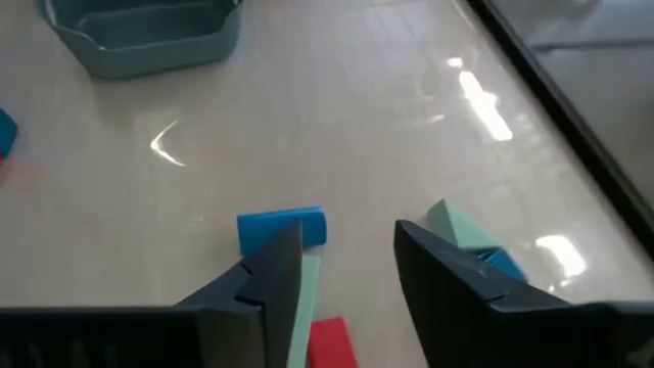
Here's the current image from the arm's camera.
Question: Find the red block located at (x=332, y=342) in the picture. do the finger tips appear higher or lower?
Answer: higher

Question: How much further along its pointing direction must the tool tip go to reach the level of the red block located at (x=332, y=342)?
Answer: 7 cm

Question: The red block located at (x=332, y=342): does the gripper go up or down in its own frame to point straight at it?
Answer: down

